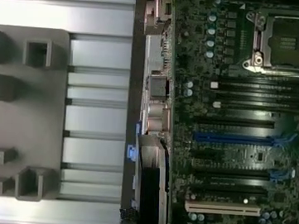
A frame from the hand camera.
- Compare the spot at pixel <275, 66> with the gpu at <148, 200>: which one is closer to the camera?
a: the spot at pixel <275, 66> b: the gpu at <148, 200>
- b
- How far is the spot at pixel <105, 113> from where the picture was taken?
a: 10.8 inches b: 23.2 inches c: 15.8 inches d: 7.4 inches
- c
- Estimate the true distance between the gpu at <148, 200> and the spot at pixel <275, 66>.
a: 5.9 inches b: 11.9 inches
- b
